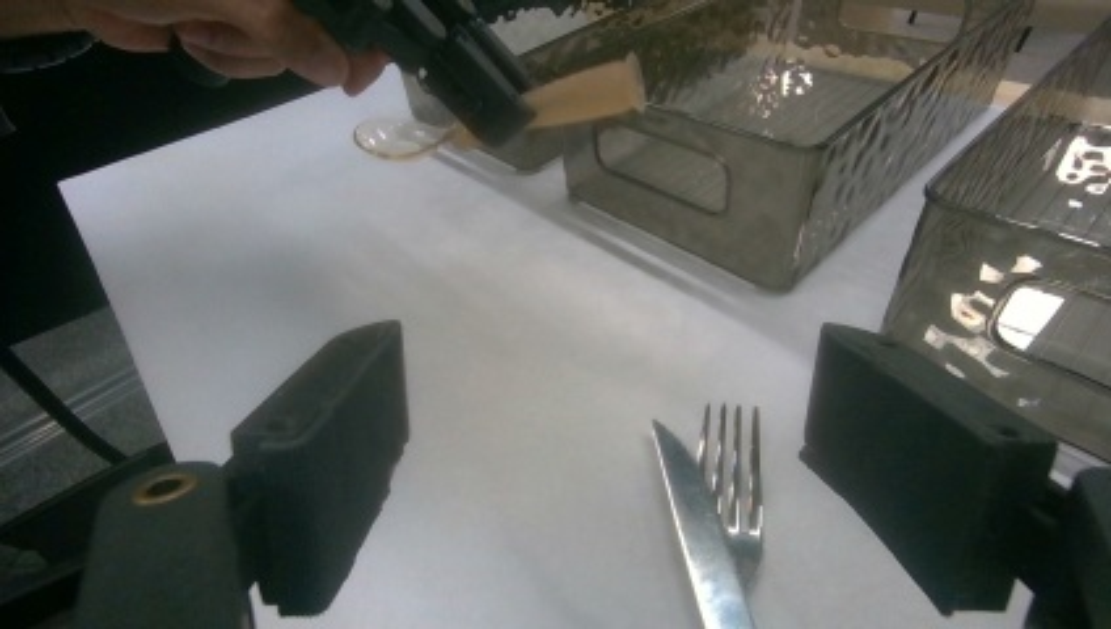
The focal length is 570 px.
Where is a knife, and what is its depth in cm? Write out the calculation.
Location: (711, 570)
Endpoints: (679, 532), (719, 520)
Size in the image = sqrt((719 - 679)^2 + (532 - 520)^2) = 42 px
Real size ≈ 1.4 cm
Depth = focal length * real size / size in the image = 570 * 1.4 / 42 = 19.0 cm
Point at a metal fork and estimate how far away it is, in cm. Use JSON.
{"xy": [737, 488], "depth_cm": 20.1}
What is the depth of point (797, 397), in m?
0.228
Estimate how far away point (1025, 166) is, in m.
0.299
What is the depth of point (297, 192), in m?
0.398
